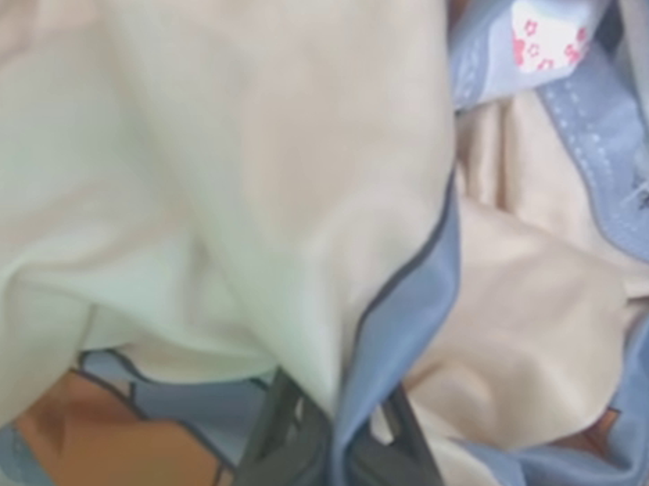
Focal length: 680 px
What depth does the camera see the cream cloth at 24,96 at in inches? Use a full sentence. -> By my estimate, the cream cloth at 24,96 is 3.7 inches from the camera.
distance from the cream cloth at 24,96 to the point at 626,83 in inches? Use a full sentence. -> A string stretched from the cream cloth at 24,96 to the point at 626,83 would measure 3.7 inches.
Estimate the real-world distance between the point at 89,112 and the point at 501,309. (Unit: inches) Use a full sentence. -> The point at 89,112 and the point at 501,309 are 2.8 inches apart.
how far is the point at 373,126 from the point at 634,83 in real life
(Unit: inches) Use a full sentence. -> The straight-line distance between the point at 634,83 and the point at 373,126 is 2.0 inches.
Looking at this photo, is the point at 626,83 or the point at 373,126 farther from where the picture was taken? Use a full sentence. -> Depth comparison of the point at 626,83 and the point at 373,126: the farther is the point at 626,83.
